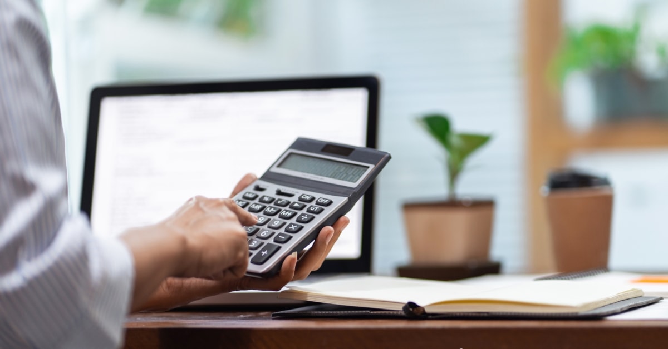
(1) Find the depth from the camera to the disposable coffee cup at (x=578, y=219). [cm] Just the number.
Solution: 107.6
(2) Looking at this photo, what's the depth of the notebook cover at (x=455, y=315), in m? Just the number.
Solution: 0.737
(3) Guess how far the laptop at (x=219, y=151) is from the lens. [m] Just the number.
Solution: 1.072
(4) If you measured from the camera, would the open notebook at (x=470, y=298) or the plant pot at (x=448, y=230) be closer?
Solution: open notebook
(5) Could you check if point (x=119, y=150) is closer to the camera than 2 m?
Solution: yes
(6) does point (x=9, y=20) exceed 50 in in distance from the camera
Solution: no
